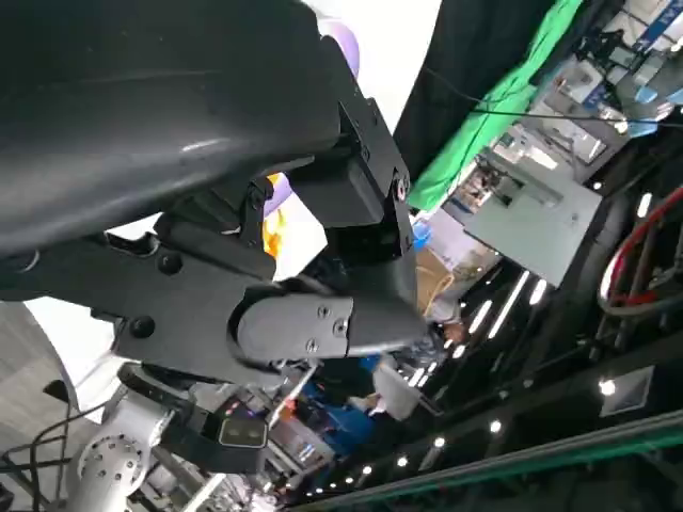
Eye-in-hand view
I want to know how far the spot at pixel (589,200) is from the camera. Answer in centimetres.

146.9 cm

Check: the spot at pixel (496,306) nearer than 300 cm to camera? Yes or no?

no

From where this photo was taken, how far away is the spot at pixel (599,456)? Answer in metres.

2.524 m

